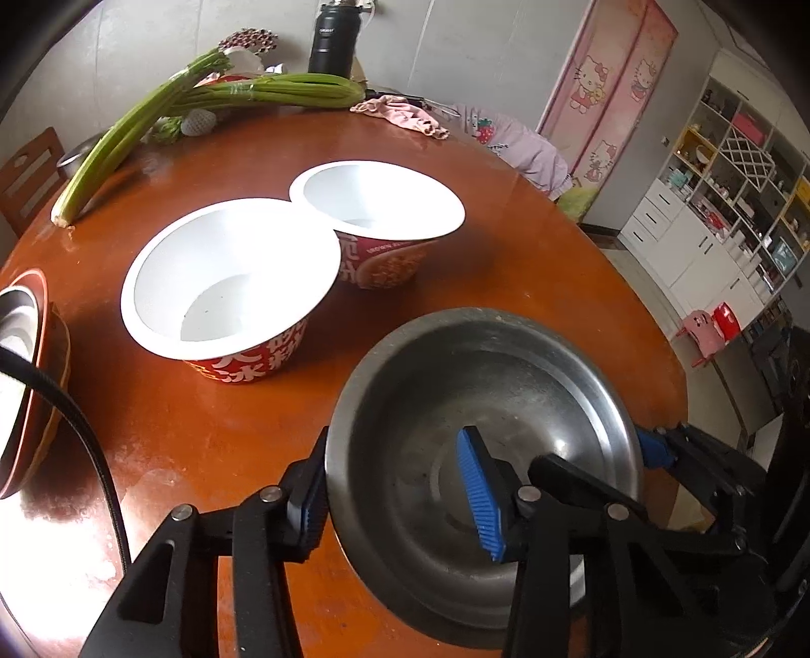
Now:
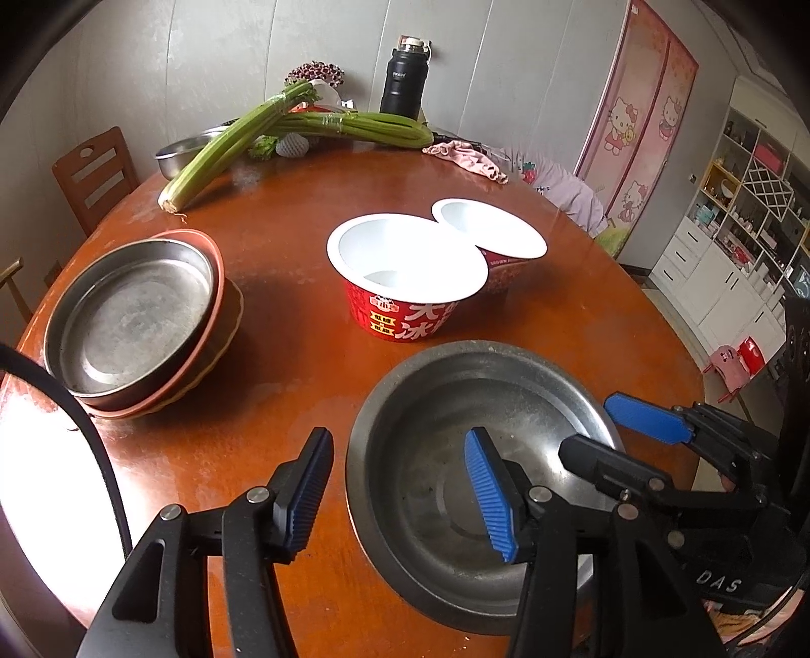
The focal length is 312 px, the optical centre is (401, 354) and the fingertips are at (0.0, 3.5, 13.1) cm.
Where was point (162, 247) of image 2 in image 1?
[16, 295]
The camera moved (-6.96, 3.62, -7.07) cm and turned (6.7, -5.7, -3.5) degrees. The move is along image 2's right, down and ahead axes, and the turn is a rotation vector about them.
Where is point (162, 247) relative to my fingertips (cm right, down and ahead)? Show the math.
Match in image 1: (16, 295)
Lens distortion: too large to triangulate
Depth by eye ≈ 17.5 cm
Right of the camera ≈ -18.2 cm
Down from the camera ≈ -8.2 cm
Offset = (right, down, depth) - fingertips = (-18.2, -8.2, 17.5) - (0.0, 3.5, 13.1) = (-18.2, -11.7, 4.4) cm
Between the fingers? no
